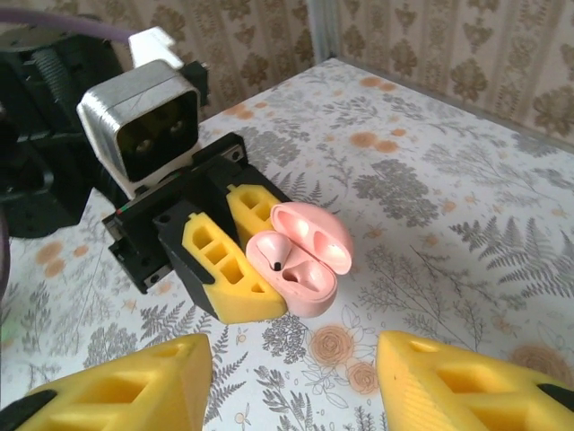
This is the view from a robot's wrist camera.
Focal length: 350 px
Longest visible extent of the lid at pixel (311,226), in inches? It's about 1.7 in long.
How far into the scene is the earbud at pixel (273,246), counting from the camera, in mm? 161 mm or so.
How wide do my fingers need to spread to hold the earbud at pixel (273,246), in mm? Somewhere near 13 mm.
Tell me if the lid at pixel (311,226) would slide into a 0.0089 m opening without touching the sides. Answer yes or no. No.
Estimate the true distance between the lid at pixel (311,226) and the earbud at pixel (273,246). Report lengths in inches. Just about 0.8 in.
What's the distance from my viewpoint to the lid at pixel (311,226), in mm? Roughly 160 mm.
